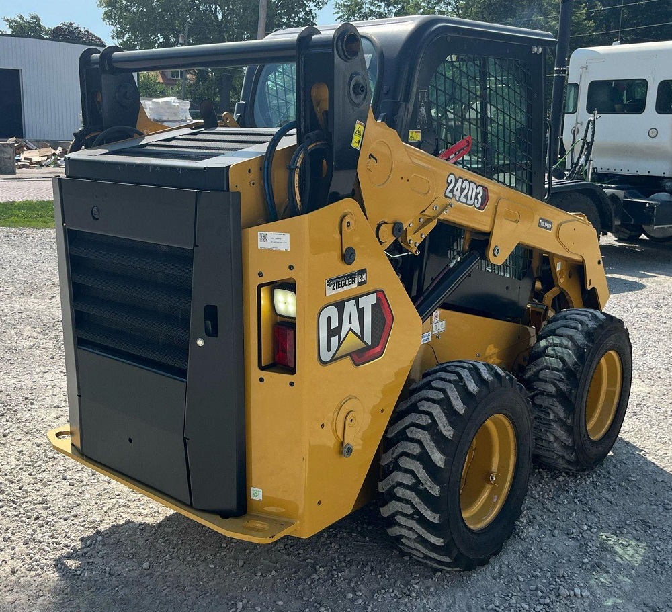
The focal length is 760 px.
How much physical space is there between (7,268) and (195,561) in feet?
24.8

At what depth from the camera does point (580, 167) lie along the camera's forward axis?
38.0 feet

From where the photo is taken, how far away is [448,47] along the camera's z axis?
3621 millimetres

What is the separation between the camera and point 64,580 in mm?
3293

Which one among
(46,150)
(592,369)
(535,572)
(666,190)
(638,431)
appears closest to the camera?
(535,572)

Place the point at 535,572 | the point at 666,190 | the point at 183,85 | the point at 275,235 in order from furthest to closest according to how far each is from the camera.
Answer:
the point at 183,85, the point at 666,190, the point at 535,572, the point at 275,235

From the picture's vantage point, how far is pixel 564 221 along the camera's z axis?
434 centimetres

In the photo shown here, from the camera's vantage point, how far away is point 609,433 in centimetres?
447

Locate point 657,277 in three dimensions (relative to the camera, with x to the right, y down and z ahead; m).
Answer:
(4.40, -0.40, 10.37)

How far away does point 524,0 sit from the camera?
114ft

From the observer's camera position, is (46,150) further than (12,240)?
Yes

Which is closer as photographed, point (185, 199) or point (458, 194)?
point (185, 199)

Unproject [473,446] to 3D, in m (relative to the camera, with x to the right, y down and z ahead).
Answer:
(0.65, 0.66, 3.59)

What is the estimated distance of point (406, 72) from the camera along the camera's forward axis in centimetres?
342

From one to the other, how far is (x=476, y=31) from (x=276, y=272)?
185cm

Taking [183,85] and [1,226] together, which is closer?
[1,226]

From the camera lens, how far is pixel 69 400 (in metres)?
3.49

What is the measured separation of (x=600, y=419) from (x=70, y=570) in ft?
9.96

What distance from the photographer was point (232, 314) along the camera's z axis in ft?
9.05

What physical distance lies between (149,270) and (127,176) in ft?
1.26

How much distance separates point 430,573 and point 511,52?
2690 millimetres

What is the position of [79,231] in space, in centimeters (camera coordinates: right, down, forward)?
(-111, -32, 328)

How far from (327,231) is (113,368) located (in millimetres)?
1151
